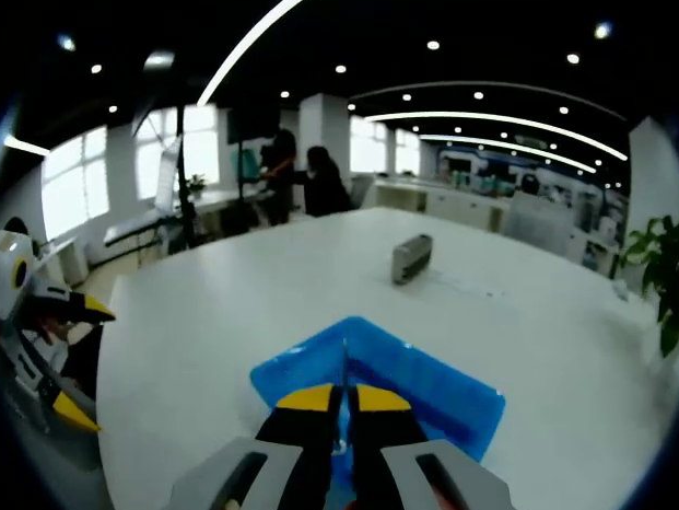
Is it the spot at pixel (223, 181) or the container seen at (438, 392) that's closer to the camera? It looks like the container seen at (438, 392) is nearer.
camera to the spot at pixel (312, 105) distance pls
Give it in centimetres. Roughly 333.3 cm.
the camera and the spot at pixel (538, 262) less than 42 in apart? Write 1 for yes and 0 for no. 1
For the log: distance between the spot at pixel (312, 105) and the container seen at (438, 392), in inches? Close to 164.4 in.
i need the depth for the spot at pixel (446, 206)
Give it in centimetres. 224.9 cm.
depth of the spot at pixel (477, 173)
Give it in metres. Approximately 3.970 m.
